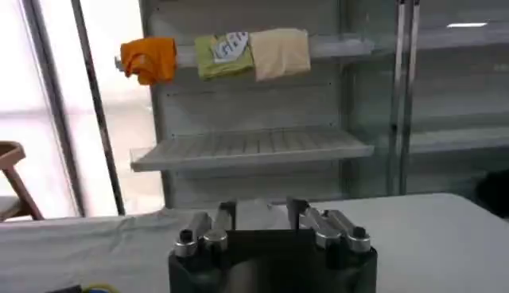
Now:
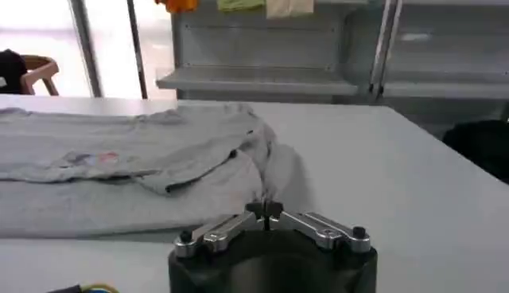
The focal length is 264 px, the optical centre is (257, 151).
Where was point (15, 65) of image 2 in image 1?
out of view
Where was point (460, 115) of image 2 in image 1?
[487, 158]
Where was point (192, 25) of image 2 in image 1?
[175, 94]
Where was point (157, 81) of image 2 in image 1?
[133, 164]
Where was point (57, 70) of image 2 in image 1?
[23, 156]
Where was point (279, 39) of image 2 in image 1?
[272, 99]
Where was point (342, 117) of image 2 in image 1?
[402, 230]
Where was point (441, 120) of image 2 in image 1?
[466, 167]
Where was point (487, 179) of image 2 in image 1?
out of view
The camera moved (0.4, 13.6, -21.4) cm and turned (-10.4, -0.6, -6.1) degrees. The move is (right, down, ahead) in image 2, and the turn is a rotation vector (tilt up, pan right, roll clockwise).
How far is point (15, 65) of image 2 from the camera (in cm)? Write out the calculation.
In image 1: out of view, so can't triangulate
Depth by eye ≈ 160.8 cm
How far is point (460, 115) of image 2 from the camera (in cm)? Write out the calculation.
In image 1: (487, 158)
Lens distortion: small
With the camera's turn undone = (487, 158) rotated by (10.4, 0.6, 6.1) degrees = (493, 135)
Shift in x = 493 − 460 = 33 px
Pixels from centre = 493 − 257 = 236 px
Depth = (focal length × move right − pixels from centre × move ahead) / shift = (264 × 0.4 − 236 × (-21.4)) / 33 = (105.6 − (-5050.4)) / 33 = 5156 / 33 = 156.2 cm
